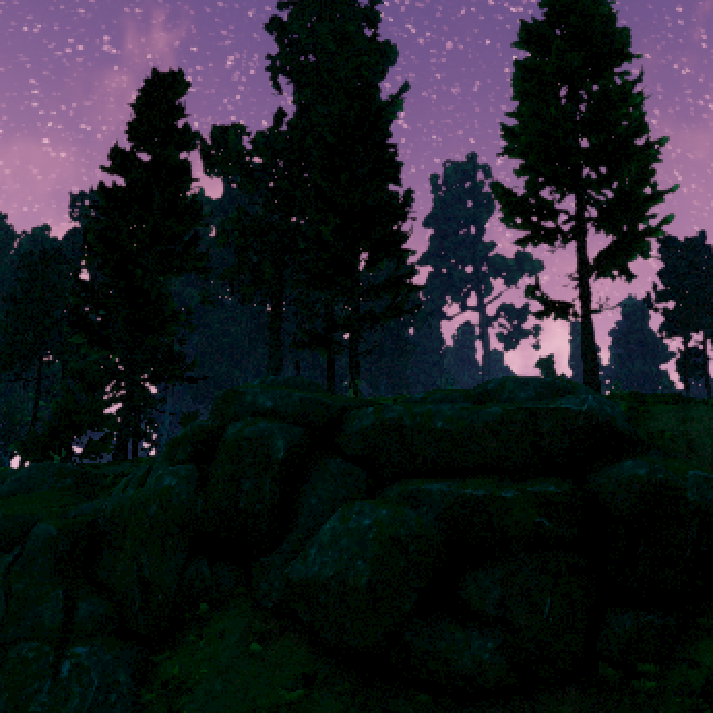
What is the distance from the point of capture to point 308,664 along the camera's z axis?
36.5 feet

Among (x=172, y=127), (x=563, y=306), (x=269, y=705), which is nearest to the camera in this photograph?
(x=269, y=705)

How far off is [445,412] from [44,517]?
1042 cm

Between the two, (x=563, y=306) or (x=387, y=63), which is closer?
(x=563, y=306)

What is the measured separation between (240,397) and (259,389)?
0.47m

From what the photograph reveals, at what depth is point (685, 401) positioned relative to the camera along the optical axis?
550 inches

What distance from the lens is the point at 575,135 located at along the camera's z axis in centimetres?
1995

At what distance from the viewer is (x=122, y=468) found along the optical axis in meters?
22.0

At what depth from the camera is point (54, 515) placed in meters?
16.9

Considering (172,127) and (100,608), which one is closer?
(100,608)

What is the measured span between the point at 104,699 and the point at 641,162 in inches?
685

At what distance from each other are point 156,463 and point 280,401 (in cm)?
395

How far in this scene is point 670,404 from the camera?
13.7 m

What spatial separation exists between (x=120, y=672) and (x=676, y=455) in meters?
10.4

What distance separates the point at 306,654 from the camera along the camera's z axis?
11.3 meters

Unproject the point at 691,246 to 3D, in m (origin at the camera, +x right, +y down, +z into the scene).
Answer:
(38.30, -12.72, 72.50)

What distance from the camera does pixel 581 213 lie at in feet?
63.0

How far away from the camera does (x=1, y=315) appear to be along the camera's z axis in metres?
75.0

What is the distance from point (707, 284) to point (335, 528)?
71512 mm

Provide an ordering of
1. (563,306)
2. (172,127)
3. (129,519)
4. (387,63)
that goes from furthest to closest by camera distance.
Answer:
(387,63) > (172,127) > (563,306) > (129,519)

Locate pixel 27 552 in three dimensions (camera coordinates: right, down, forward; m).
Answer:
(-7.04, 4.13, 15.17)

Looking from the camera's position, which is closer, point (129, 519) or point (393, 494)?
point (393, 494)

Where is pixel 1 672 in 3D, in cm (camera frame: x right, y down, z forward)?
(-639, 563, 1297)
